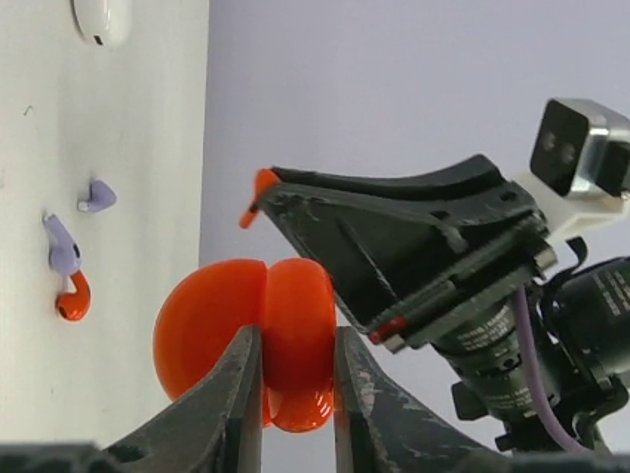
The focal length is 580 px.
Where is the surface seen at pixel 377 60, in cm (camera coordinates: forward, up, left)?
(80.3, 24.1, -8.5)

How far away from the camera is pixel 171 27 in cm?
51.5

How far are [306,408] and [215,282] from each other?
42 mm

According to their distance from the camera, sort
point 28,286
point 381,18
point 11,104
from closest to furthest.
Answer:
point 11,104 < point 28,286 < point 381,18

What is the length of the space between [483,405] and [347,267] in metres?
0.142

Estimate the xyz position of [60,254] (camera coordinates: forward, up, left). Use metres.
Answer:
(0.271, -0.009, 0.121)

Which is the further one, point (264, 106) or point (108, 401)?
point (264, 106)

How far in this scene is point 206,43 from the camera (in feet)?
2.378

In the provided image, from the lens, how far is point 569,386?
1.078 ft

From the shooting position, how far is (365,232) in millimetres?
266

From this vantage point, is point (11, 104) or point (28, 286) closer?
point (11, 104)

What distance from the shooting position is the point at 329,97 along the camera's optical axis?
805 mm

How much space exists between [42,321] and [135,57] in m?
0.217

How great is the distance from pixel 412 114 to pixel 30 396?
660 mm

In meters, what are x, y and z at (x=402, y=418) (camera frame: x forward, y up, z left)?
(0.085, -0.027, -0.013)

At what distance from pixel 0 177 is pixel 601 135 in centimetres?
25.9

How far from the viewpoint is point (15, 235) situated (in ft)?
0.775

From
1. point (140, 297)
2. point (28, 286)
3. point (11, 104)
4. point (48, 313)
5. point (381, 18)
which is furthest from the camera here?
point (381, 18)

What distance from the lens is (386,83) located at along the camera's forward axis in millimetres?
806

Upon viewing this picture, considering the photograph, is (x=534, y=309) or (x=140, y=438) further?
(x=534, y=309)

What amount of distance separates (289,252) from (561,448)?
53.3 centimetres

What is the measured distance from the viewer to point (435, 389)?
2.660 feet

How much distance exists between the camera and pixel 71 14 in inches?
11.33
